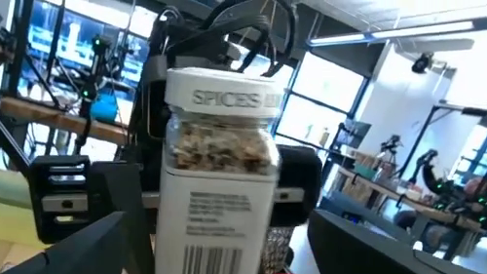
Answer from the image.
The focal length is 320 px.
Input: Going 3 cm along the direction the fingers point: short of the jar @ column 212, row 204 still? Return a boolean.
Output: False
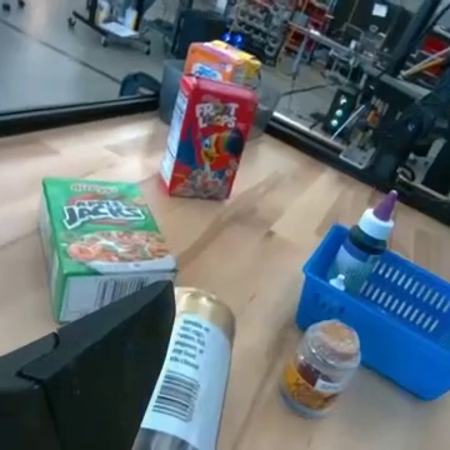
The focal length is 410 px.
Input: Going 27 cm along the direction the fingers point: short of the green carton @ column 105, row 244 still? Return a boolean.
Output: False
